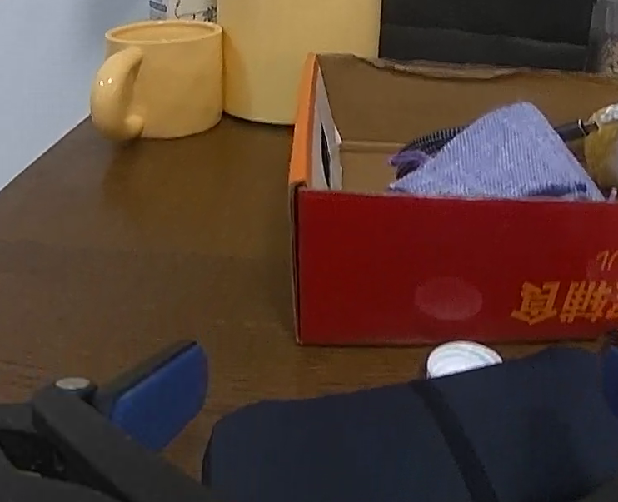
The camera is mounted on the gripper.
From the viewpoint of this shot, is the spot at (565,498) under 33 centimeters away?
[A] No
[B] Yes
B

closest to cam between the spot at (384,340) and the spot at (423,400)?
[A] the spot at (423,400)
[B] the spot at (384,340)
A

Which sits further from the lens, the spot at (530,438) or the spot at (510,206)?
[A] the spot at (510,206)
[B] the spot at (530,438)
A

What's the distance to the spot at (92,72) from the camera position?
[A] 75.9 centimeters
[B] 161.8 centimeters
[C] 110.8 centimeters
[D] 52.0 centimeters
A

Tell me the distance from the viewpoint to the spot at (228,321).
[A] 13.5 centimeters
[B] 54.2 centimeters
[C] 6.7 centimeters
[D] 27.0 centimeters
D

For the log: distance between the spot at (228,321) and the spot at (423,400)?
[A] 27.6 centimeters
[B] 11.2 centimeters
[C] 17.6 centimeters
B

